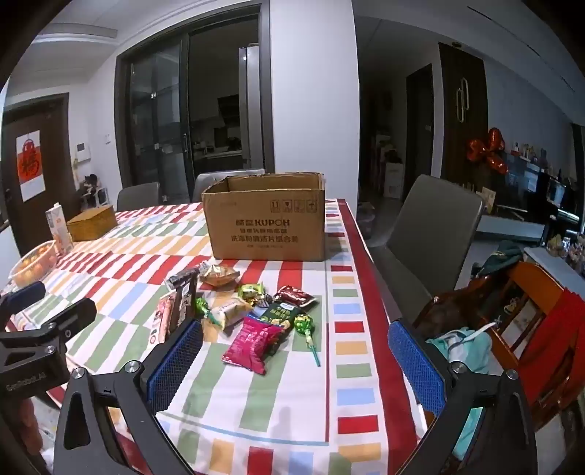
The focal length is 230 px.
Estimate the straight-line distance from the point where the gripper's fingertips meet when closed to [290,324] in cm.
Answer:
18.1

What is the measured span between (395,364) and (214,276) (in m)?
0.30

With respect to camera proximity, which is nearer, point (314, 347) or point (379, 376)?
point (379, 376)

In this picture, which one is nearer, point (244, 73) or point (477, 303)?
point (477, 303)

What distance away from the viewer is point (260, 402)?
0.20 m

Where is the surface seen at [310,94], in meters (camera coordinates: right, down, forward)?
(0.098, -1.047, 1.236)

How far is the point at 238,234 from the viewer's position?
427mm

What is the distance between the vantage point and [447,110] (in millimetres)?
1632

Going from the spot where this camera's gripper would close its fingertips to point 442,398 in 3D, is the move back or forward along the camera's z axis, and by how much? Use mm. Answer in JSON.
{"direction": "back", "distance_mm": 78}

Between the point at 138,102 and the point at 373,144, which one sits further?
the point at 373,144

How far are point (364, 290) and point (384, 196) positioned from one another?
350.7 centimetres

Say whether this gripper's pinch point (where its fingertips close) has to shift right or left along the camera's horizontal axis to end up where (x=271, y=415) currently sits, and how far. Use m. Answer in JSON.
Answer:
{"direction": "left", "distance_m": 0.026}

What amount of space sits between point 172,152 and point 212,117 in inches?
86.72

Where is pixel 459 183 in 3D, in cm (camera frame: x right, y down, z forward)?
(186.0, -77.6, 199.3)

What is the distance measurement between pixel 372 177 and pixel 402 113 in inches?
53.19

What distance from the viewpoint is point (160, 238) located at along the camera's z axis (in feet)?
1.91

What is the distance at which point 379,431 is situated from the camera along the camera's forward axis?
157 millimetres

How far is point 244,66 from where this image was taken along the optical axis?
1.34 metres

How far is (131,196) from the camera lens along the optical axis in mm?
958

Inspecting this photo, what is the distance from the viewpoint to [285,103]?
4.198ft

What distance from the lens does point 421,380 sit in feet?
0.22

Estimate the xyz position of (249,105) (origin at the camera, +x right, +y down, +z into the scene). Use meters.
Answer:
(-0.357, -1.143, 1.464)

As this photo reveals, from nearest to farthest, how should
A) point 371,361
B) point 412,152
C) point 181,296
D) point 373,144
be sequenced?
point 371,361, point 181,296, point 412,152, point 373,144

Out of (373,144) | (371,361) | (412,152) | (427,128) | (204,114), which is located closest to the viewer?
(371,361)

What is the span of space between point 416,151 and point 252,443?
142.00 inches

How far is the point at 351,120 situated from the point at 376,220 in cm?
149.6

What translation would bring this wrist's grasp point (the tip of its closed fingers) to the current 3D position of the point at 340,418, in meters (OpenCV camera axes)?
(0.044, 0.130, 0.048)
